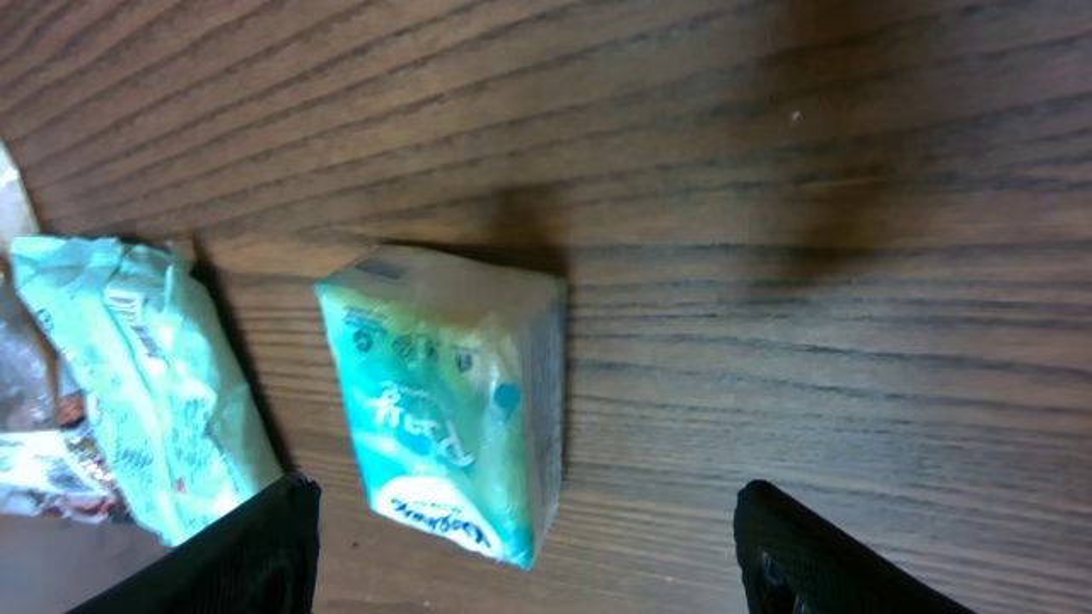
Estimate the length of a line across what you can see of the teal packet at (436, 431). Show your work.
True size ≈ 7.2 cm
Opposite edges: (434, 532), (442, 254)
Size in pixels = √((442 − 434)² + (532 − 254)²) = 278 px
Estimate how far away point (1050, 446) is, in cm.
10.7
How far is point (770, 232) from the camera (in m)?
0.106
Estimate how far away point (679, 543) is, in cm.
15.6
